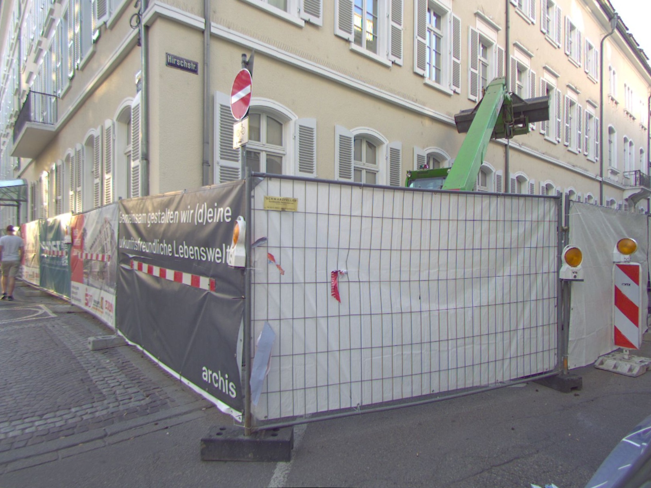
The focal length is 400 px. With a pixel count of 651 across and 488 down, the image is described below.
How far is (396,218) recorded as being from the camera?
3.45 metres

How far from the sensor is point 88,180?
390 inches

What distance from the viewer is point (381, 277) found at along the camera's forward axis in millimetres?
3482

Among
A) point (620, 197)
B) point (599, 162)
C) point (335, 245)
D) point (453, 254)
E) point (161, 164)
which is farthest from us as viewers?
point (620, 197)

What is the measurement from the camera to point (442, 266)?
372 centimetres

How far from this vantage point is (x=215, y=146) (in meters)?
6.73

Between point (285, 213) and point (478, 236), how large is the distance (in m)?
1.92

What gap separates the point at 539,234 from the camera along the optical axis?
4258mm

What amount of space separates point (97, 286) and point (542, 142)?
1652cm

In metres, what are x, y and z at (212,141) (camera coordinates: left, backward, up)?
(1.91, -6.73, 1.67)

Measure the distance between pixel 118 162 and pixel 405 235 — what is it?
6.68 metres

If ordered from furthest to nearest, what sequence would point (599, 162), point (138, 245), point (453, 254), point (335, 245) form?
point (599, 162) > point (138, 245) > point (453, 254) > point (335, 245)

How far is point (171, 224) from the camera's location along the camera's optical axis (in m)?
4.00

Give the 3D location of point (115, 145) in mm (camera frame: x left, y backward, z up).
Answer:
(4196, -7906, 1897)

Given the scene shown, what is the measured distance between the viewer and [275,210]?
3027 mm

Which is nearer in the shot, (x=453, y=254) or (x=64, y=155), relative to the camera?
(x=453, y=254)

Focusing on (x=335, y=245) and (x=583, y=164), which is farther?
(x=583, y=164)

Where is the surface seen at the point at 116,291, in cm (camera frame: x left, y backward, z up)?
(295, -560, -64)

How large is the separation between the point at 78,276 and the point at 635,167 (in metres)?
29.9

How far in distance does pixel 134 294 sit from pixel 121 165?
3958 mm

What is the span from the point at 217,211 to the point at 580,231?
3.87 meters

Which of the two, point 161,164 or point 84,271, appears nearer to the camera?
point 161,164

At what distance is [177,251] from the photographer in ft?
12.8
